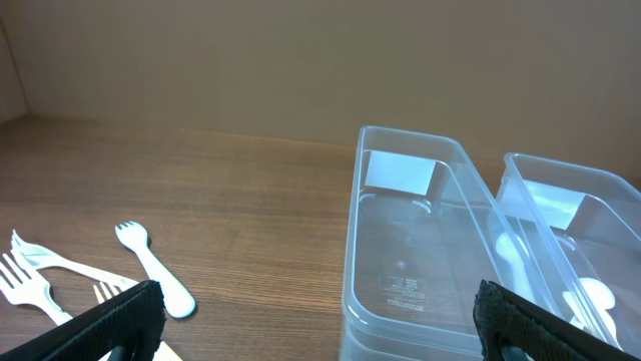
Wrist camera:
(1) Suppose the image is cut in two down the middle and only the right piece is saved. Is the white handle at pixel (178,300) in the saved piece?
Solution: no
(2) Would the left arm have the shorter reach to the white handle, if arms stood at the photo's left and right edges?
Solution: yes
